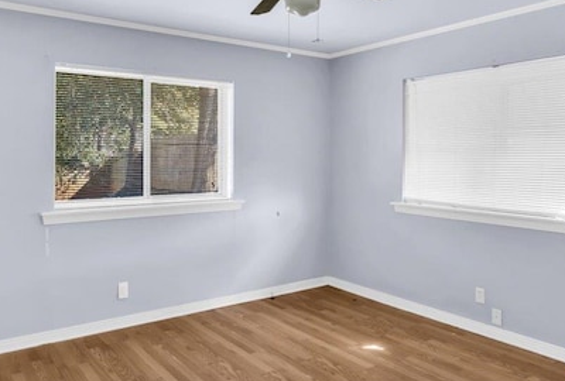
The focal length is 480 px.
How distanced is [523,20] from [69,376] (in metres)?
4.00

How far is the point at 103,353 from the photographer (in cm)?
337

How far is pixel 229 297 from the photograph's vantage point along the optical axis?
4.56 meters

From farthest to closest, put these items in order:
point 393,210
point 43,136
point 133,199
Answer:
point 393,210 > point 133,199 > point 43,136

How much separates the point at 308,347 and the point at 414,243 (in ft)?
4.80

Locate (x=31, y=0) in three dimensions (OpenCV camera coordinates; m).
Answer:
(-1.74, -1.32, 3.07)

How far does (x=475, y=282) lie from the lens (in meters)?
4.09

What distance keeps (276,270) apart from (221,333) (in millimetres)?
1201

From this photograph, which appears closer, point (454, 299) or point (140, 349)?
point (140, 349)

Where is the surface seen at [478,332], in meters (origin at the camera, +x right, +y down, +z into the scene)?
(1.51, 1.11, 4.06)

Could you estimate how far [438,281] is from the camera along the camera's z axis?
4.33m

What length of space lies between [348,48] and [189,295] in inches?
113

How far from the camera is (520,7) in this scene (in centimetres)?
358

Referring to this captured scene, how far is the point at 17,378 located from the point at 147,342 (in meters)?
0.94

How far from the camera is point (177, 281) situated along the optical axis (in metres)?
4.17

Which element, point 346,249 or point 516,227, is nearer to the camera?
point 516,227

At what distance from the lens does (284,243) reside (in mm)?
4967

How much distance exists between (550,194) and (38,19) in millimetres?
3913

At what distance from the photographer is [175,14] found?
351 cm

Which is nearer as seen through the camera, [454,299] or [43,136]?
[43,136]

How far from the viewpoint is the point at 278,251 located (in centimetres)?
493

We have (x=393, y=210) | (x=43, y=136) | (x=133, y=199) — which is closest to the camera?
(x=43, y=136)

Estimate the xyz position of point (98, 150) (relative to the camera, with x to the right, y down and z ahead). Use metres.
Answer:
(-1.49, -0.32, 3.70)
